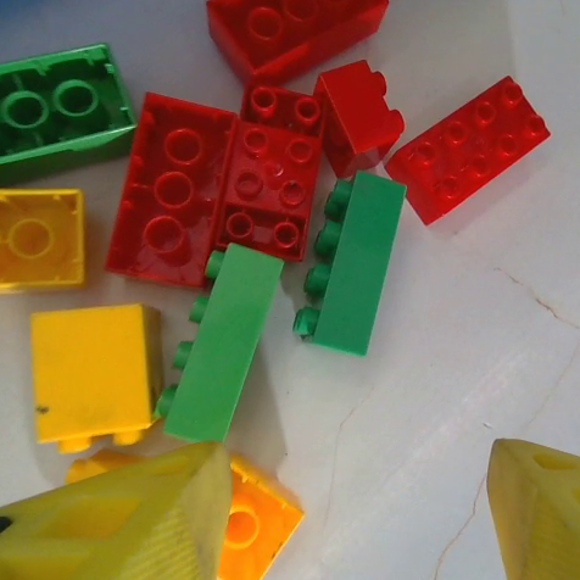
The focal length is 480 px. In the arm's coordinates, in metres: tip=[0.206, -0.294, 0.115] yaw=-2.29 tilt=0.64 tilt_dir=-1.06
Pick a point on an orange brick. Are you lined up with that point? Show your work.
Orange brick: pixel (256, 525)
Spot straight below the gripper: (299, 414)
Offset right in the image: about -0.017 m
Offset up in the image: about -0.034 m
Image right, in the arm's axes = (cos(yaw), sin(yaw)) = (cos(-2.29), sin(-2.29)) = (-0.659, -0.752)
Image up, in the arm's axes = (-sin(yaw), cos(yaw)) = (0.752, -0.659)
Move = offset right * image right + offset up * image up = -0.017 * (-0.659, -0.752) + (-0.034) * (0.752, -0.659) = (-0.014, 0.035) m
Goal = tip + move = (0.206, -0.294) + (-0.014, 0.035) = (0.192, -0.259) m
Distance to move = sqrt((-0.014)^2 + 0.035^2) = 0.038 m
Lined up (within 0.02 m)? 0.038 >= 0.02, so no
